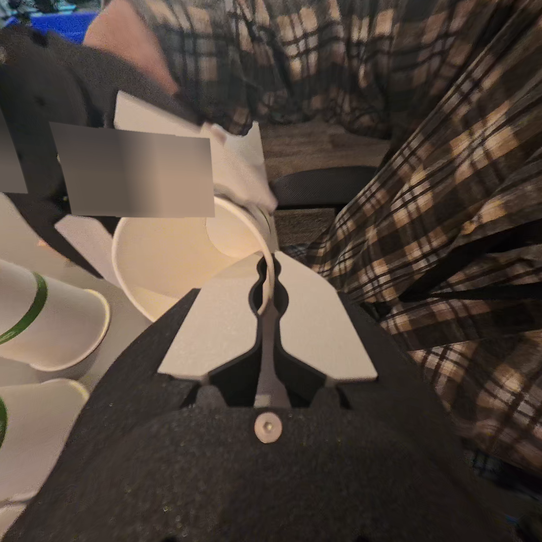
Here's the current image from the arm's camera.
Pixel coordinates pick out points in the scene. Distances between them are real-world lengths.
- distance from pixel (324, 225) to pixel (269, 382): 1084 millimeters
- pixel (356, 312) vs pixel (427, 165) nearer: pixel (356, 312)
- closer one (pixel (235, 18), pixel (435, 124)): pixel (235, 18)
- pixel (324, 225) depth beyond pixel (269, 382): 982 millimeters
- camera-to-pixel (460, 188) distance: 204 millimeters
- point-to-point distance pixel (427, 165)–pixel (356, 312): 231 millimeters
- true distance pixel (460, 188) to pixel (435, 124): 77 millimeters
